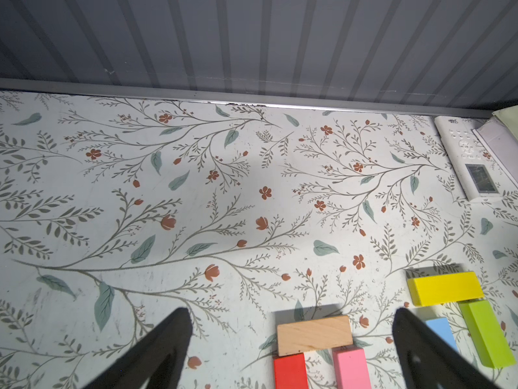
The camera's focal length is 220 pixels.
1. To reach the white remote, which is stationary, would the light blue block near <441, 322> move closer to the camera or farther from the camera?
Farther.
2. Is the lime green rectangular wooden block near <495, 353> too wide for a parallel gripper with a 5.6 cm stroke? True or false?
False.
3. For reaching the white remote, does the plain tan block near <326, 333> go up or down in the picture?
Up.
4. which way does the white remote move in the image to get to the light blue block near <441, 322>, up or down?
Down.
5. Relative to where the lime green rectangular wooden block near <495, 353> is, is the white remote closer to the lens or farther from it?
Farther.
